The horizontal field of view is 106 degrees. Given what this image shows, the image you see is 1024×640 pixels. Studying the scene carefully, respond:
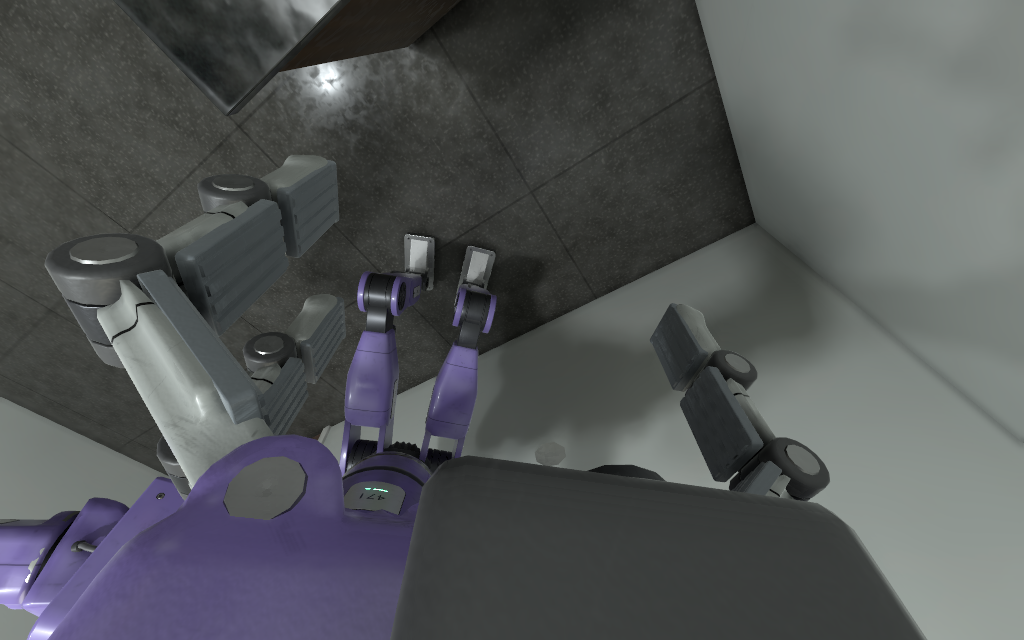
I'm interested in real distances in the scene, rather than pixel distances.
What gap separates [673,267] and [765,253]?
26.6 cm

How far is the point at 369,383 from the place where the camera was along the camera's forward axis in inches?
33.96

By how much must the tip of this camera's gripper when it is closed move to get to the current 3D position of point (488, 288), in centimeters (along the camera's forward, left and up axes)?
(124.9, 8.4, 10.3)

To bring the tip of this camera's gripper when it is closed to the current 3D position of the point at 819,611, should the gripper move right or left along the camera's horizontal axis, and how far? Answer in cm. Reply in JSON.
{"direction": "right", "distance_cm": 1.9}

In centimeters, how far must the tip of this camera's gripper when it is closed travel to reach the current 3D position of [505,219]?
113.3

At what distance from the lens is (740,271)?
113.1 centimetres

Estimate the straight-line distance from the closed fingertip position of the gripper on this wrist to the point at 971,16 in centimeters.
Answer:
57.7

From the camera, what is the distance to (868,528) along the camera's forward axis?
0.612 metres

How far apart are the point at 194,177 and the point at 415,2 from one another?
3.243 ft

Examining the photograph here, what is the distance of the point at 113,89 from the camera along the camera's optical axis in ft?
3.393

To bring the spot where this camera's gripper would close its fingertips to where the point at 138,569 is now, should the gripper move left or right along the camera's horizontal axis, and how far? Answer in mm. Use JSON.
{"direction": "left", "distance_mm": 31}

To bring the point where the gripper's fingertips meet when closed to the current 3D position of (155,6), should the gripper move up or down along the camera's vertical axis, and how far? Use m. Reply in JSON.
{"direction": "up", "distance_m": 0.252}

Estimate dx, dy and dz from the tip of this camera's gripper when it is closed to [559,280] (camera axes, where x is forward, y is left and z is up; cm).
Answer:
(122.5, -17.1, 13.0)

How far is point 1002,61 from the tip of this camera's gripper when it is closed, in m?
0.570

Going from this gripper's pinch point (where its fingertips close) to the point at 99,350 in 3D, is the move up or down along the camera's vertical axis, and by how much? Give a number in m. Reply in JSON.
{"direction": "down", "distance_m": 0.017}

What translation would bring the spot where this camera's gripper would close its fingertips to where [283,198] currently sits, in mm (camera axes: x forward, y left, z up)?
(-53, 59, 21)

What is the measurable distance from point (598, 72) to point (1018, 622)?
1.211m

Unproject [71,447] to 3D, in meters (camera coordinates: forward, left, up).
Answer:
(1.922, 2.195, -0.635)

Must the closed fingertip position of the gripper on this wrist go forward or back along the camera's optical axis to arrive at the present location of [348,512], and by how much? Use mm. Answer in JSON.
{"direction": "back", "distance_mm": 108}

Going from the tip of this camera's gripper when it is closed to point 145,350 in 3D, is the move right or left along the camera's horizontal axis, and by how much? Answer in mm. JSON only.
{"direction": "left", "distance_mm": 54}
